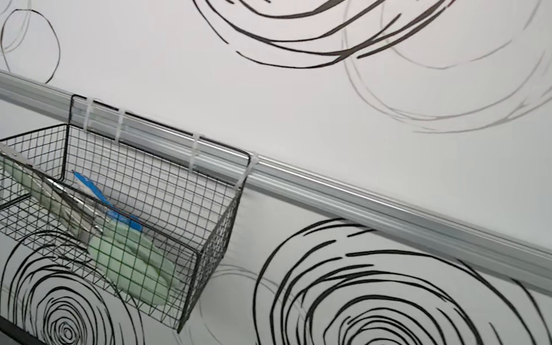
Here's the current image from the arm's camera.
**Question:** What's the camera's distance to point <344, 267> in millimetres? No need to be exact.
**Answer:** 510 millimetres.

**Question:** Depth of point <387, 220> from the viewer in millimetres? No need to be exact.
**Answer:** 467 millimetres.

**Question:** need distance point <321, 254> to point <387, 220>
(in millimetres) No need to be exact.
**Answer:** 90 millimetres.

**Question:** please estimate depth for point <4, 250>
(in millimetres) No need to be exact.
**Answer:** 618 millimetres.

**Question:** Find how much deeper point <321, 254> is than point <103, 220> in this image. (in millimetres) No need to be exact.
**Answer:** 137 millimetres.

